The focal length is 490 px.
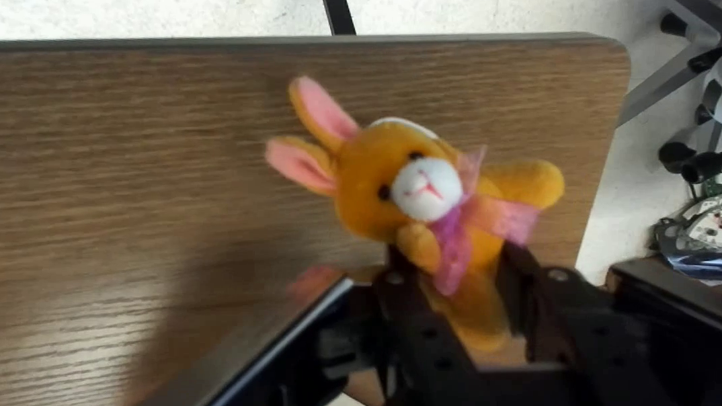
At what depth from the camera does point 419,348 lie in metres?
0.092

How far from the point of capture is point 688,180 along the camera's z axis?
3.413ft

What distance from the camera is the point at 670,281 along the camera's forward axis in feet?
0.395

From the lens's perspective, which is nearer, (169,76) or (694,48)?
(169,76)

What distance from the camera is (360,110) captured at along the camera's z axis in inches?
6.94

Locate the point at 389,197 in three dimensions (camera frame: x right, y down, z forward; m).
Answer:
(0.008, -0.002, 0.143)

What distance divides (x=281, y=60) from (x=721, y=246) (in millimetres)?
1492

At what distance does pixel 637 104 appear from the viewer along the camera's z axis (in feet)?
3.029

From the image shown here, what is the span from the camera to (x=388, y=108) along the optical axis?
0.178 m

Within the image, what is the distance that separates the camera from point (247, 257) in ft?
0.632

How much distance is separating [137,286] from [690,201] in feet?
4.717

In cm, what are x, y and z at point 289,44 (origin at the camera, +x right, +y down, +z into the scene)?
(-2.3, -5.2, 16.2)

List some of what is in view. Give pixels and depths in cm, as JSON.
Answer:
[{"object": "toy", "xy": [372, 185], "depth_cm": 14.3}]

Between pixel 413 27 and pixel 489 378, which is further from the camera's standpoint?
pixel 413 27

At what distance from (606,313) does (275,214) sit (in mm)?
121

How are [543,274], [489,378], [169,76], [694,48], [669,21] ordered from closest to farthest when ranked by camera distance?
1. [489,378]
2. [543,274]
3. [169,76]
4. [694,48]
5. [669,21]

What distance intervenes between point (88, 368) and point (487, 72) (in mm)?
191

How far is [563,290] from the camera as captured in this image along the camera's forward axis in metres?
0.121
